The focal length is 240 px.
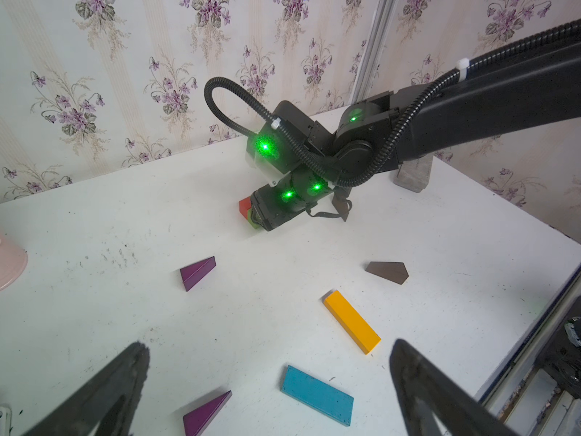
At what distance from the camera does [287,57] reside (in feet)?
2.300

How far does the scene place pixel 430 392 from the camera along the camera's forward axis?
0.077 metres

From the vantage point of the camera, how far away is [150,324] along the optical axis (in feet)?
1.162

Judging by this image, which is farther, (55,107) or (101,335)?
(55,107)

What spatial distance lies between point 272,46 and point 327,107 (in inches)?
12.88

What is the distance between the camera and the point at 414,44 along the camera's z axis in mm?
786

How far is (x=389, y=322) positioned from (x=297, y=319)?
0.489 feet

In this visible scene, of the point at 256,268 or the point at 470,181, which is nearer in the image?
the point at 256,268

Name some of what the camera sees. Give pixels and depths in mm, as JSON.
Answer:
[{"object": "purple wedge", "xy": [205, 413], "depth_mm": 280}]

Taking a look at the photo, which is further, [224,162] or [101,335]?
[224,162]

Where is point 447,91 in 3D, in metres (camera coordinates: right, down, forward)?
(0.134, -0.102, 0.222)

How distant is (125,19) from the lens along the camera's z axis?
43.9cm

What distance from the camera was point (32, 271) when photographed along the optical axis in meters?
0.374

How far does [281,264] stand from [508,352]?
37.0cm

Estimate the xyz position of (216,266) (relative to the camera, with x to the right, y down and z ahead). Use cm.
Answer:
(-13.3, 8.1, 43.0)

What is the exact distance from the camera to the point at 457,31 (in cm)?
68.8

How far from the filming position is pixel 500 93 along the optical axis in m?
0.206

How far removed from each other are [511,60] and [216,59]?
576mm
